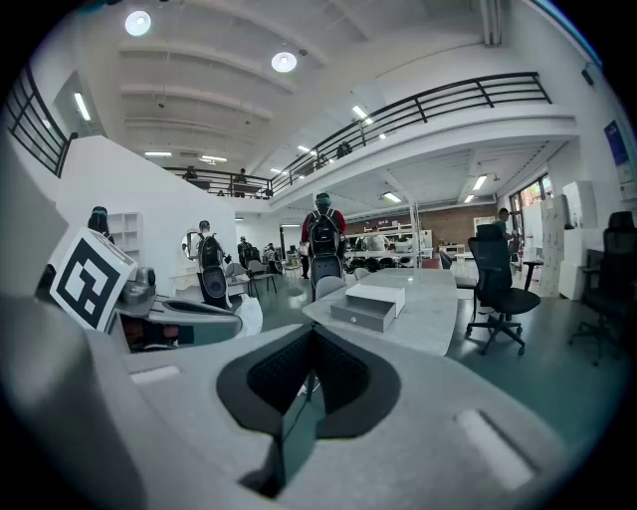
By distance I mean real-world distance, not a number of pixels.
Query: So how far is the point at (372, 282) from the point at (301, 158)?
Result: approx. 4.34 m
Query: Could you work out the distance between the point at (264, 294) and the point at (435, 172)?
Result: approx. 4.97 m
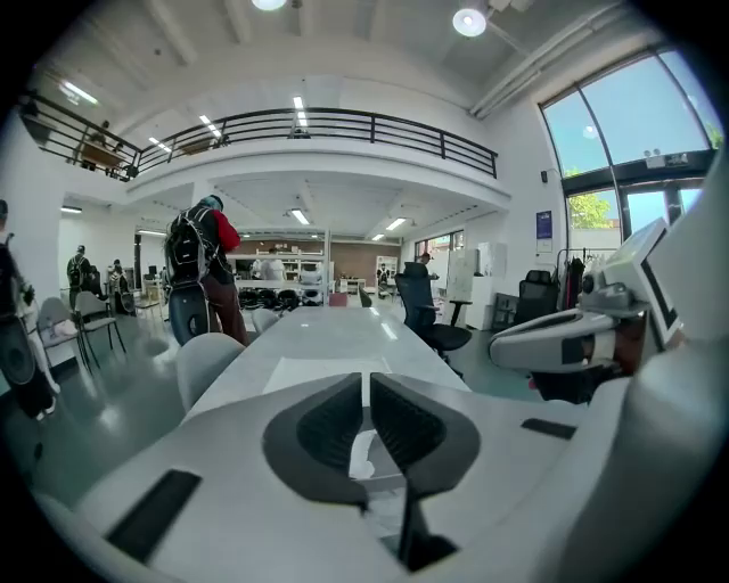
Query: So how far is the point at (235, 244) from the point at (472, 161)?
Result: approx. 4.01 m
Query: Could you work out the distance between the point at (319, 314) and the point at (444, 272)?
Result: approx. 4.20 m
